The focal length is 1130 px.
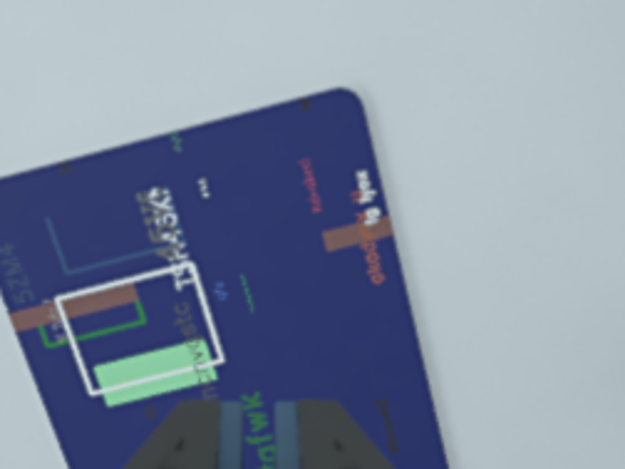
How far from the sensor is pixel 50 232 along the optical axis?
0.151 meters

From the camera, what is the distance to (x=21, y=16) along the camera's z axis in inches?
5.61

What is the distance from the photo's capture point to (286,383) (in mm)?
160

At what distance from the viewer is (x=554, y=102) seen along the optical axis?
15.0cm

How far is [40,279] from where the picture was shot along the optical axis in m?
0.153

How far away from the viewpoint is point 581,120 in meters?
0.151

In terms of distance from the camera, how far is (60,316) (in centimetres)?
15.5
